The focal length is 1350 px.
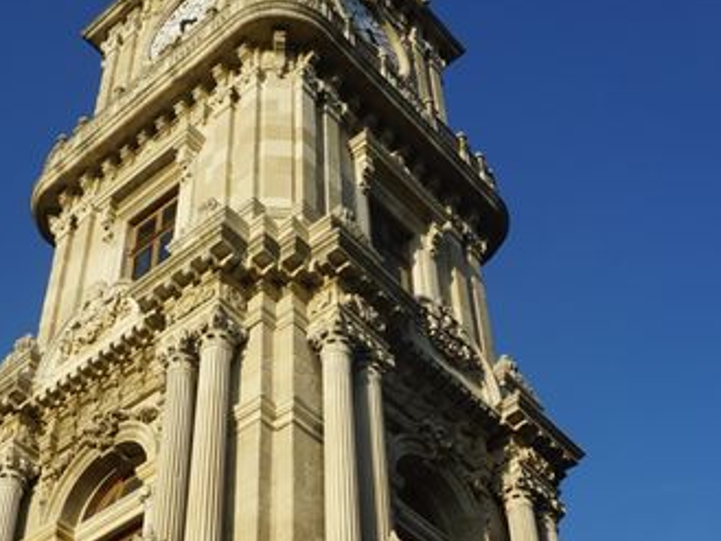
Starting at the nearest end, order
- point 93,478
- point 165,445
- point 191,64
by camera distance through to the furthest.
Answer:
point 165,445 → point 93,478 → point 191,64

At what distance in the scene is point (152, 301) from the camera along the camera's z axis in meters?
21.2

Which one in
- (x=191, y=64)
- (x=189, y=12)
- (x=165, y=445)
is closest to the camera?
(x=165, y=445)

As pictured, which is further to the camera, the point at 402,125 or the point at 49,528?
the point at 402,125

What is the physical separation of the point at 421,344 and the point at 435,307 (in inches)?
66.0

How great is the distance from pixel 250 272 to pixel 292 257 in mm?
680

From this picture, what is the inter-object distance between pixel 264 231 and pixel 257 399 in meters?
3.27

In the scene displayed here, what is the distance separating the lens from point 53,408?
75.6ft

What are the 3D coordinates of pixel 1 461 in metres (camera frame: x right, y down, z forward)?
(-6.10, 3.22, 22.49)

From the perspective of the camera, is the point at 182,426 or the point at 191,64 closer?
the point at 182,426

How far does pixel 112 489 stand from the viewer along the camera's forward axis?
864 inches

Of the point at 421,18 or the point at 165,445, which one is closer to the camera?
the point at 165,445

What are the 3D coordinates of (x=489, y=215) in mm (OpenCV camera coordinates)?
(2844, -1196, 30268)

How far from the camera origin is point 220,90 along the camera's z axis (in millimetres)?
26669

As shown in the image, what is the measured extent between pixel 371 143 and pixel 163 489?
431 inches

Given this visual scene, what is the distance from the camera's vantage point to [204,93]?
1066 inches

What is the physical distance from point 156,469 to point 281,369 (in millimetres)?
2317

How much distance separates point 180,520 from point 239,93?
11.0m

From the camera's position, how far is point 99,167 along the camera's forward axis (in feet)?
94.0

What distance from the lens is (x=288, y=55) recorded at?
2664 centimetres

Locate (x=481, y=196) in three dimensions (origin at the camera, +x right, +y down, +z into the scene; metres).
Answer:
(2.61, -1.61, 29.81)

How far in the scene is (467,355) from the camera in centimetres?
2456

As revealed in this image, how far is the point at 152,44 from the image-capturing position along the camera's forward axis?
32273mm
